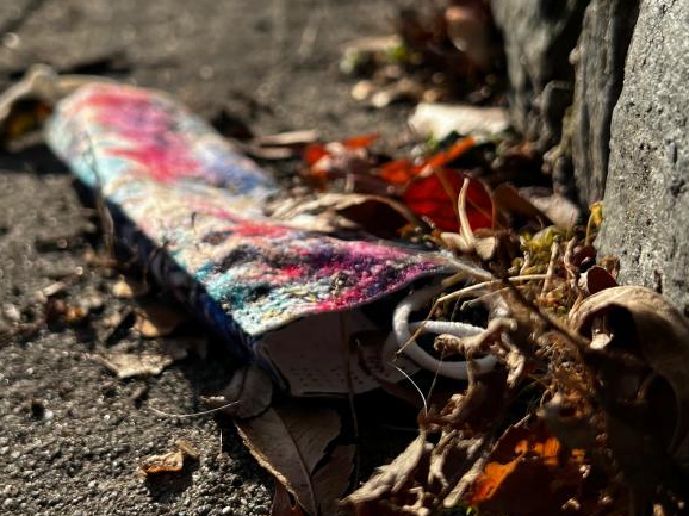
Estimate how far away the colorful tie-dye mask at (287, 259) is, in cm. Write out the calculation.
Opposite edges: (47, 117), (491, 368)
Actual size ≈ 18.0 cm
Size in the image = √((491 − 47)² + (368 − 117)²) = 510 px
Focal length ≈ 1220 px
Depth = focal length × actual size ÷ size in the image = 1220 × 18.0 ÷ 510 = 43.1 cm
